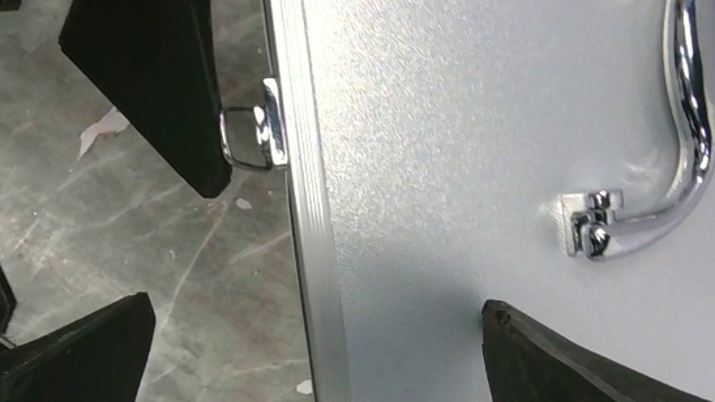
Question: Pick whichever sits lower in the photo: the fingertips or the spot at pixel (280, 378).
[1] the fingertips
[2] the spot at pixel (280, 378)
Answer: 2

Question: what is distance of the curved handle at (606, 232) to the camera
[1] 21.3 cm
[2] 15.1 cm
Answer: 2

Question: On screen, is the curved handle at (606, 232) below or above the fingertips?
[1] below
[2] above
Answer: 2

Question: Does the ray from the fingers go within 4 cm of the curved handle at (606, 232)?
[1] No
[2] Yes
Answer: 1

